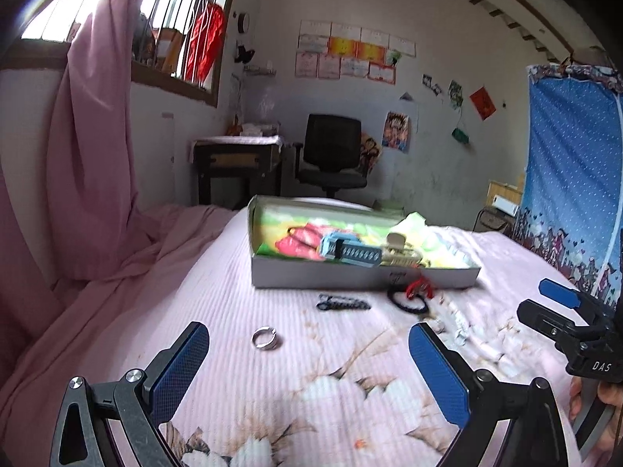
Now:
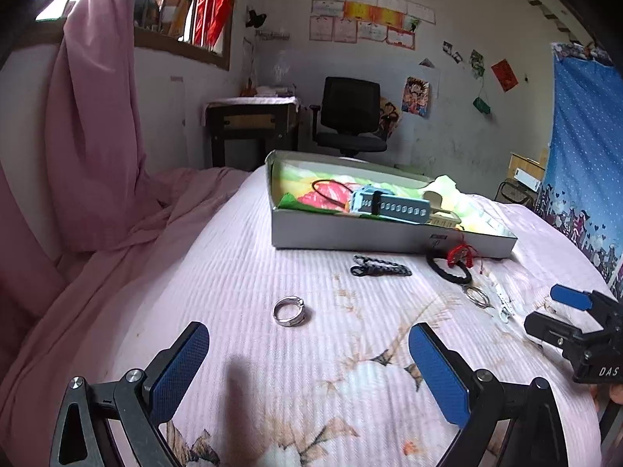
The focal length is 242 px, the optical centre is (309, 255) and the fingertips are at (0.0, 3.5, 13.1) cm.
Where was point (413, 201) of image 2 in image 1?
[369, 247]
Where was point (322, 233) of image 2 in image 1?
[293, 276]
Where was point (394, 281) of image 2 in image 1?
[353, 314]
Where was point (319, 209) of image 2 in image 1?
[291, 256]
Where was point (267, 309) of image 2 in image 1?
[247, 336]
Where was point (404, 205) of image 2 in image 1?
[361, 250]
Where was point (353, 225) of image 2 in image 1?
[319, 268]
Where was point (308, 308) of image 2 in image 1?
[279, 336]
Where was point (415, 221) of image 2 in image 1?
[372, 264]
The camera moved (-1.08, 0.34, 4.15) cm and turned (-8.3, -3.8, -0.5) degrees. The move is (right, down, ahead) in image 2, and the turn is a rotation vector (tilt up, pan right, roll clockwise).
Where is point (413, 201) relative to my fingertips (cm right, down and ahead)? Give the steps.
Same point in image 1: (369, 247)
Lens distortion: too large to triangulate
Estimated depth ≈ 17.0 cm
Right of the camera ≈ 8.0 cm
Down from the camera ≈ -4.1 cm
From the fingertips = (right, down, depth) − fingertips = (8.0, -4.1, 17.0) − (0.0, 3.5, 13.1) = (8.0, -7.6, 3.9) cm
Between the fingers? no
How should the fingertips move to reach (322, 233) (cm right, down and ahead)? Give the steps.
Same point in image 1: (293, 276)
Lens distortion: small
Without the rotation = (293, 276) rotated by (8.3, 3.8, 0.5) degrees = (309, 241)
Shift in x = 309 − 322 = -13 px
Pixels from centre = 309 − 309 = 0 px
Depth = (focal length × move right − pixels from centre × move ahead) / shift = (242 × (-1.08) − 0 × 4.15) / (-13) = (-261.36 − 0) / (-13) = -261.36 / (-13) = 20.1 cm
Right of the camera = (x − centre x) × depth / focal length = (322 − 309) × 20.1 / 242 = 1.1 cm
Down from the camera = (y − centre y) × depth / focal length = (233 − 255) × 20.1 / 242 = -1.8 cm
From the fingertips = (right, down, depth) − fingertips = (1.1, -1.8, 20.1) − (0.0, 3.5, 13.1) = (1.1, -5.3, 7.0) cm
Between the fingers? no
